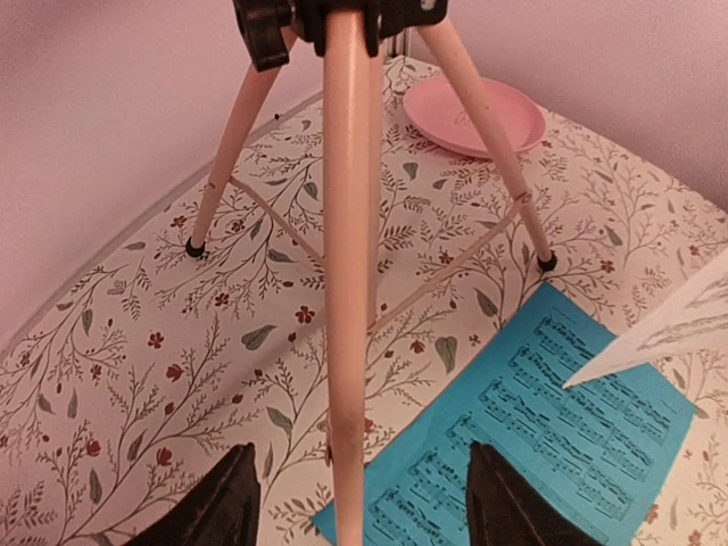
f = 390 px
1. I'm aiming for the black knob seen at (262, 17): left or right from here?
left
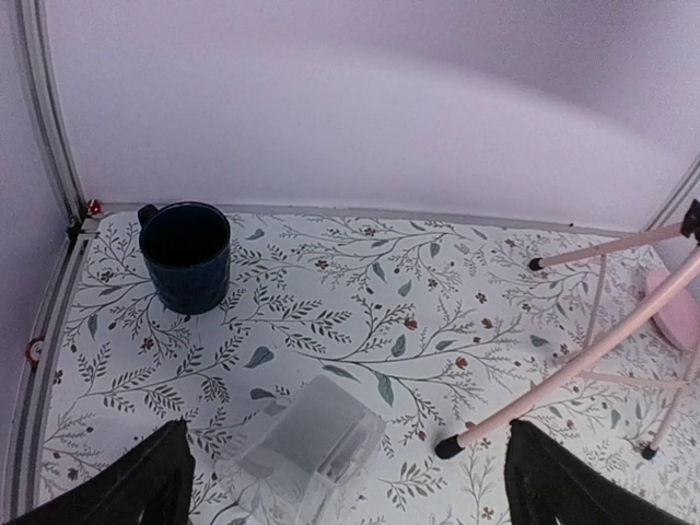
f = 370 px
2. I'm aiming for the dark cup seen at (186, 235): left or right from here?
left
